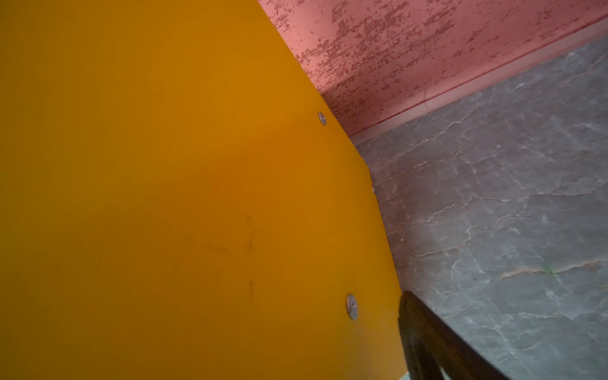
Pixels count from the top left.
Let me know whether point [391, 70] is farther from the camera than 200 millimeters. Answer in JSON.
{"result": true}
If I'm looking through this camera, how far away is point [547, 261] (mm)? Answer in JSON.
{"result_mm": 168}
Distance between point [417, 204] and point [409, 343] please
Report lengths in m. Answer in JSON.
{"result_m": 0.183}
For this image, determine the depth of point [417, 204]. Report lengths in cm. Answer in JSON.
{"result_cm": 23.9}
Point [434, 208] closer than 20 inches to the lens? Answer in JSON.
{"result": true}
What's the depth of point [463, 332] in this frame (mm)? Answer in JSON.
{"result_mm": 179}
